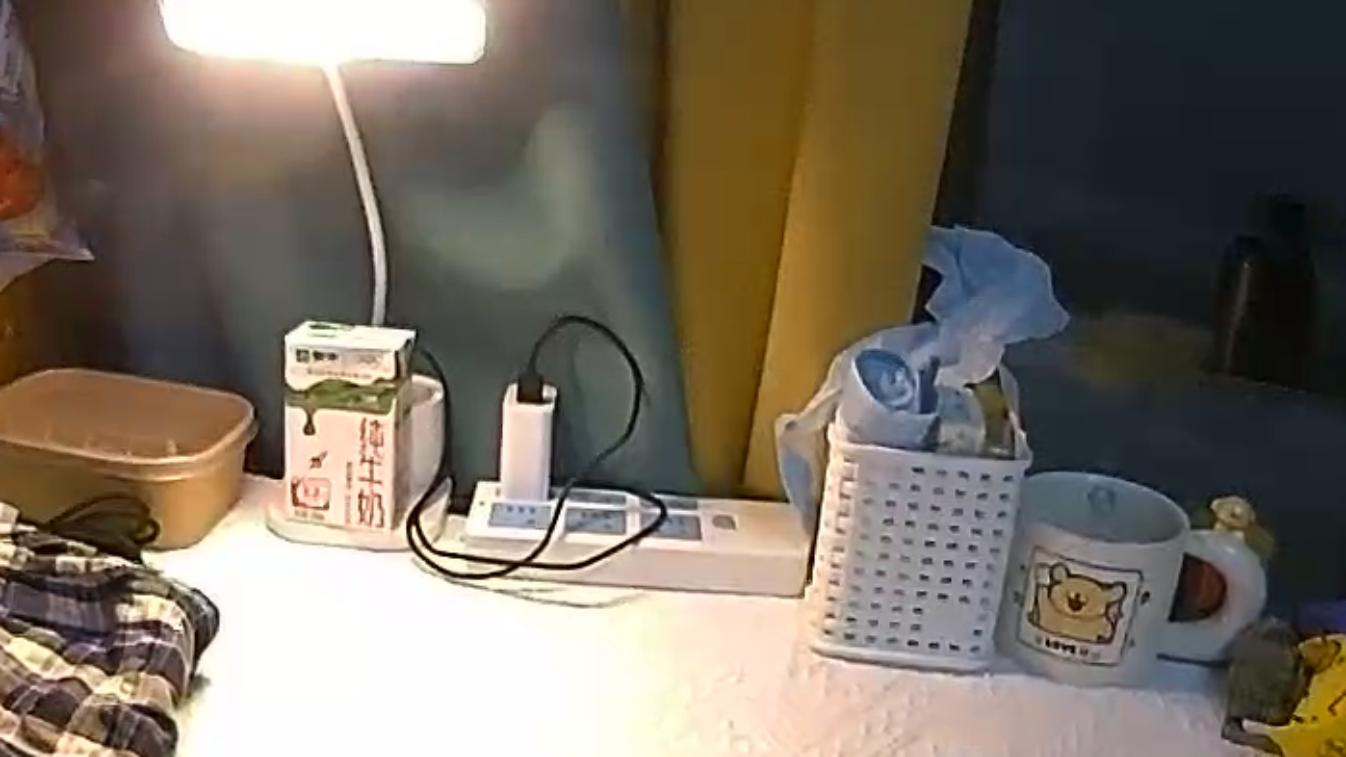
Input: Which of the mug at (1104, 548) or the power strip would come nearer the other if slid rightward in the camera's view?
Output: the power strip
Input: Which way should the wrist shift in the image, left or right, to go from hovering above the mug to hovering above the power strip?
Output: left
